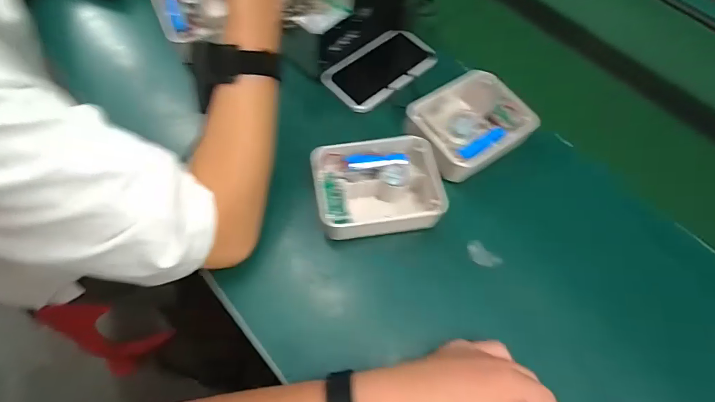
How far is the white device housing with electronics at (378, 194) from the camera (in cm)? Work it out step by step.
Endpoints: (315, 200), (443, 184)
Actual span ~ 14.3 cm
Span in pixels = sqrt((443 - 315)**2 + (200 - 184)**2) = 129 px
Focal length ~ 390 px
Depth = focal length * actual span / span in pixels = 390 * 14.3 / 129 = 43.2 cm
